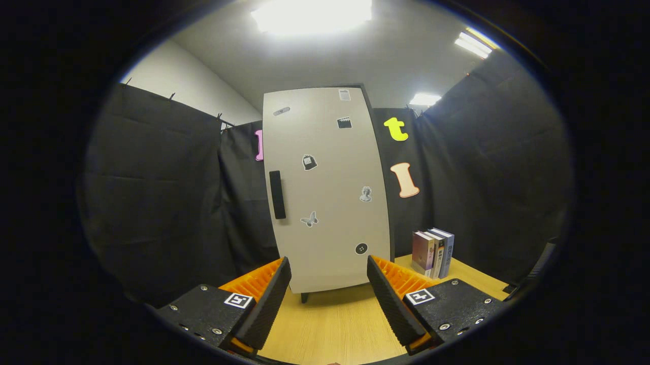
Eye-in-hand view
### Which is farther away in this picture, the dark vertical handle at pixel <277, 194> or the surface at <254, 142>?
surface at <254, 142>

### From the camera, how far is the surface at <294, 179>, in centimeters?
46.5

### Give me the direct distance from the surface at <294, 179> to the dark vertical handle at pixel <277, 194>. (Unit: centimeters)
7.0

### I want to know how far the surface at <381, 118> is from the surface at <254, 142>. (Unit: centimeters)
101.3

